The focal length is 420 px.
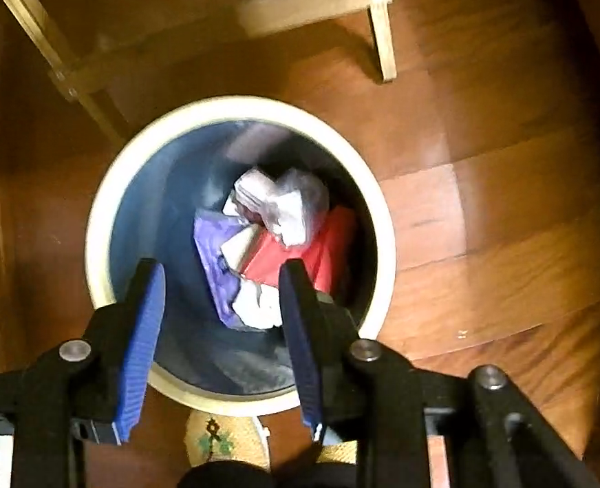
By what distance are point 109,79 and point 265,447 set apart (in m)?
0.528

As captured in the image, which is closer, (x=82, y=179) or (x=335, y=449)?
(x=335, y=449)

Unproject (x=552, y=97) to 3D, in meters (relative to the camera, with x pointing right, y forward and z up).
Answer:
(0.363, 0.494, 0.178)

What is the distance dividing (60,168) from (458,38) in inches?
25.15

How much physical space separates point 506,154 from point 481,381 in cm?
51.5

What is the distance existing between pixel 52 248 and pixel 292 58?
1.570ft

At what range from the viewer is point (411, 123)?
1.728 ft

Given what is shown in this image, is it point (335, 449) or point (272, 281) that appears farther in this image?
point (335, 449)

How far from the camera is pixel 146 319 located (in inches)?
3.77

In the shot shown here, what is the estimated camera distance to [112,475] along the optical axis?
0.625 meters

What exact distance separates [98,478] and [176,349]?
484 mm

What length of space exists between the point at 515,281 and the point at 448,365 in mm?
138

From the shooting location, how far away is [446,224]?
0.526 metres

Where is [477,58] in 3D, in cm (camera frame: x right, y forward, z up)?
(25.4, 50.8, 23.7)

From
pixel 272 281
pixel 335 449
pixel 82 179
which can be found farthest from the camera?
pixel 82 179

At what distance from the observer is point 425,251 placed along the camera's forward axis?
532 millimetres

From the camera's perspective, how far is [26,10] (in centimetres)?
35.5

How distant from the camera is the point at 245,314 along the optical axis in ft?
1.495

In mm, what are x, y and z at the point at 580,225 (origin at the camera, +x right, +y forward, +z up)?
(392, 498, 2)

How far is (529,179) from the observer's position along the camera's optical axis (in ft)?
1.664

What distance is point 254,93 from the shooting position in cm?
55.4

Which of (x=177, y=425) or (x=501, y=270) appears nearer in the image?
(x=501, y=270)

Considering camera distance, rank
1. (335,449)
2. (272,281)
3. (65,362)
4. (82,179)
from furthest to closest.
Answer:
1. (82,179)
2. (335,449)
3. (272,281)
4. (65,362)
